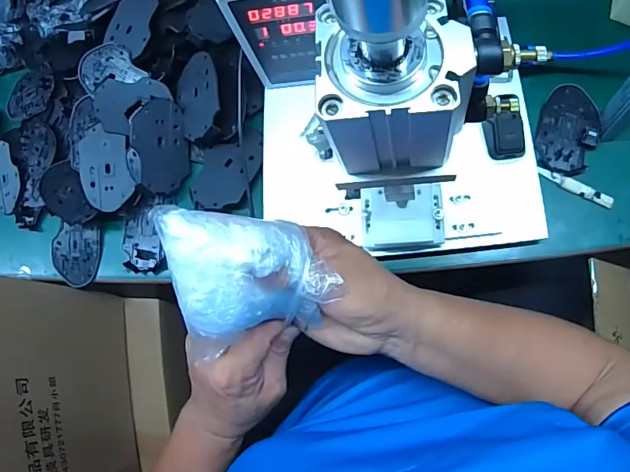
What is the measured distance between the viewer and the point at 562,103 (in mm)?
500

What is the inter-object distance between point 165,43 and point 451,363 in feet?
1.73

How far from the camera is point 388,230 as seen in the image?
47.0cm

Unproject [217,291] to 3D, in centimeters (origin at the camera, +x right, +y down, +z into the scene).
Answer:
(-6.3, 3.6, 30.6)

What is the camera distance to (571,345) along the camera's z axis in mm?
364

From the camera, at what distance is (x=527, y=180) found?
0.47 meters

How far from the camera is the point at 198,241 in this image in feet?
0.98

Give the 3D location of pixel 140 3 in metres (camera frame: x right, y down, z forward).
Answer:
(-0.255, -0.307, 0.576)

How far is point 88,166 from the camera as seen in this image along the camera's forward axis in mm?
557

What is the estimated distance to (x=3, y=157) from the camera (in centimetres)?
63.7

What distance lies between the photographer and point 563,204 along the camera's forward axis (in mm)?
483

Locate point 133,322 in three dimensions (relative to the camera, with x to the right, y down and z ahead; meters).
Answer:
(-0.286, 0.140, 0.708)

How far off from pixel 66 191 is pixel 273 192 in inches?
11.59

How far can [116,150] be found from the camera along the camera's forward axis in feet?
1.85
